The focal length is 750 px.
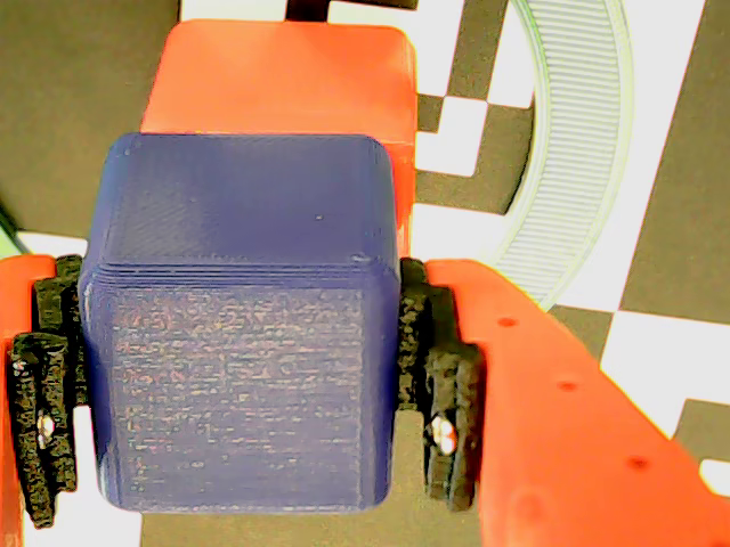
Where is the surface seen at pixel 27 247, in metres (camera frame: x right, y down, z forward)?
(-0.039, -0.002, 0.079)

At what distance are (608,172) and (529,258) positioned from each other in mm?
12

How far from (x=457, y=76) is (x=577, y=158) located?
0.048 feet

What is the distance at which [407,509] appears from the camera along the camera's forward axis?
0.095 metres

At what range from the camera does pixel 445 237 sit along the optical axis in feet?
0.257

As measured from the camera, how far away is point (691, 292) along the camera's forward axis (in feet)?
0.265

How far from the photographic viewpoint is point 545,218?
0.252ft

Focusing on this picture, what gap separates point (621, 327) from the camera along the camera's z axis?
8.3cm

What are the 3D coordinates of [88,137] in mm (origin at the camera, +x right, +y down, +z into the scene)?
(-31, -14, 75)

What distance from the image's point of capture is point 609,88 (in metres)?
0.071

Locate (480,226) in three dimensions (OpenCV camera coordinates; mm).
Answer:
(9, -4, 78)

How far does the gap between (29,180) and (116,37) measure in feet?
0.061

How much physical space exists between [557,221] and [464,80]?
18mm

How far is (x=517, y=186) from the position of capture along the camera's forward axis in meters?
0.076

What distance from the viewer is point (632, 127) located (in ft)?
0.239

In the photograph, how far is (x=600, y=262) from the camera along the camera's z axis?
7.9cm

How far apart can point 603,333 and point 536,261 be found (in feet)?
0.040
